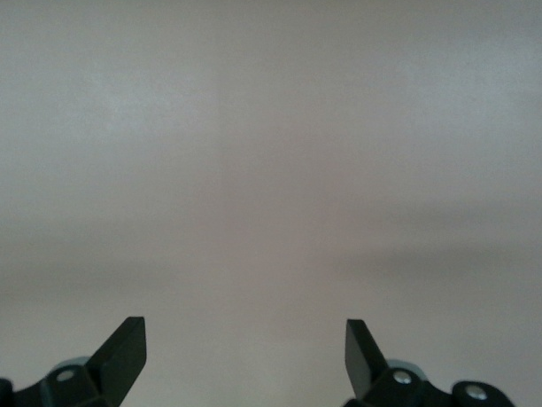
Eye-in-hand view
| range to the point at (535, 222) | 0.55 metres |
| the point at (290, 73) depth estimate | 0.53 metres |
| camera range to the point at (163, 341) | 0.62 metres |
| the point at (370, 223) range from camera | 0.56 metres |
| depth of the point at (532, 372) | 0.60 metres |
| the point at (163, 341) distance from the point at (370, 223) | 0.42 metres |
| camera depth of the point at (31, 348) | 0.63 metres |
